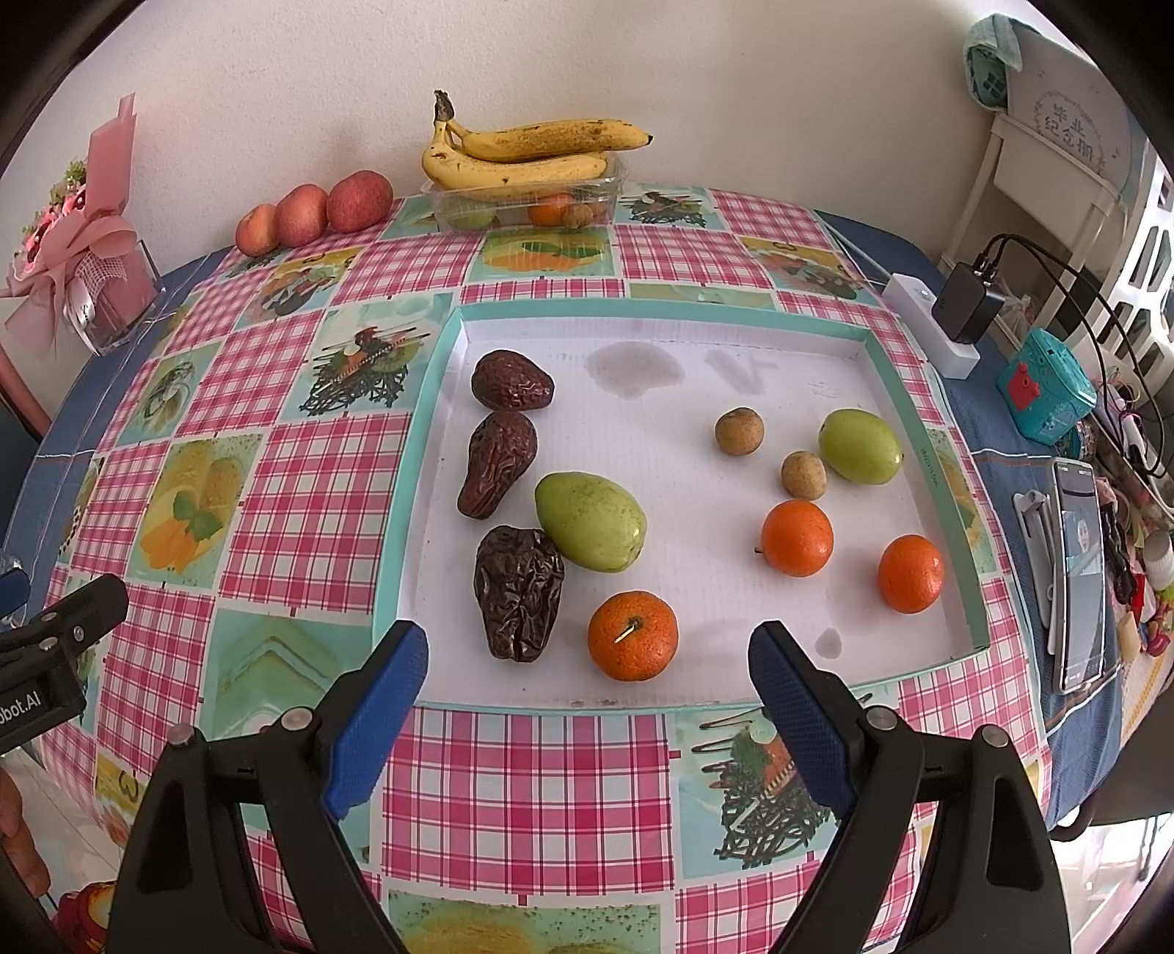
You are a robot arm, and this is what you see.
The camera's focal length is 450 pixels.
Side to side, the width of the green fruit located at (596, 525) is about 4.9 centimeters.
